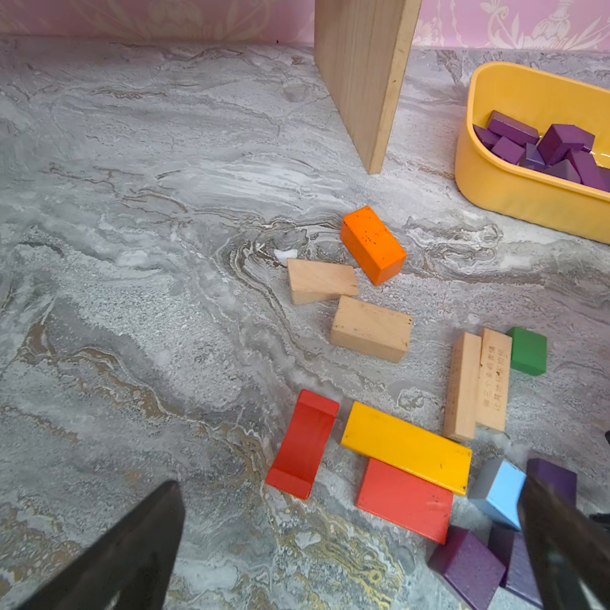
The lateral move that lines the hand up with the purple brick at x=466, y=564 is 6.7 cm right.
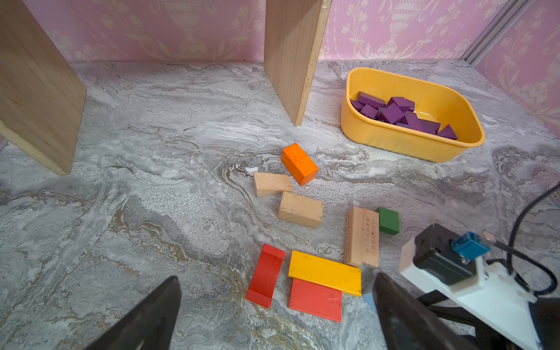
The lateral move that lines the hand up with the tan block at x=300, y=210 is 3.1 cm right.
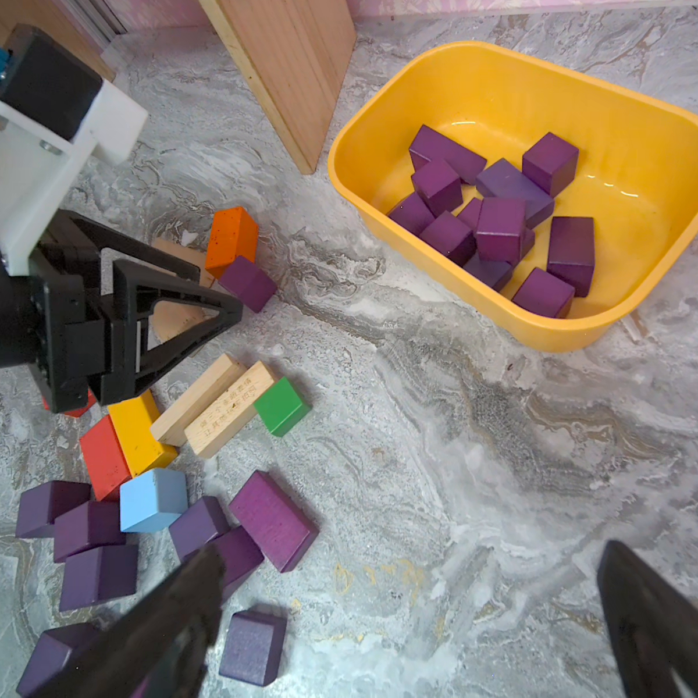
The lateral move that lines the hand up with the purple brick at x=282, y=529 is 8.0 cm left.
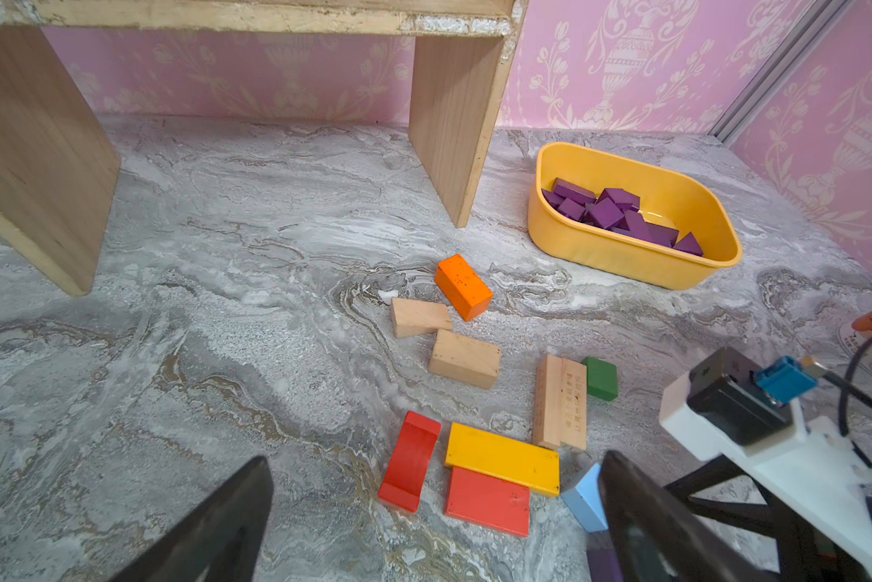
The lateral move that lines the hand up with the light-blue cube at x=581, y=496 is 10.6 cm right.
